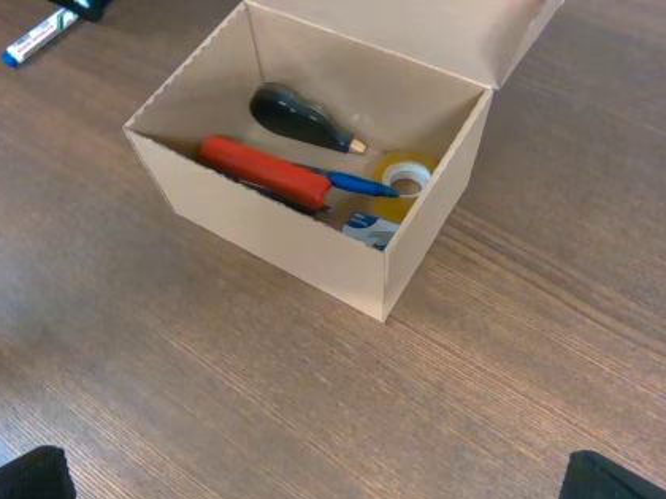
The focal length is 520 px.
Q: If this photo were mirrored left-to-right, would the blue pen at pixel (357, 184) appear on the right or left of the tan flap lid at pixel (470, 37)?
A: Right.
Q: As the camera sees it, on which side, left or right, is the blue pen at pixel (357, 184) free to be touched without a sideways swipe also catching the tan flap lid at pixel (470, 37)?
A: Left.
